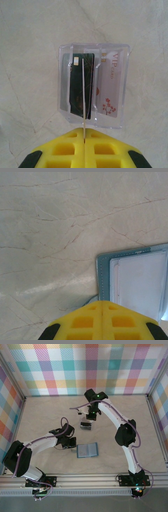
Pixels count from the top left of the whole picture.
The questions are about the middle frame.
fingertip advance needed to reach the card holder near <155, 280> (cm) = 5
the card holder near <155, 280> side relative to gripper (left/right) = right
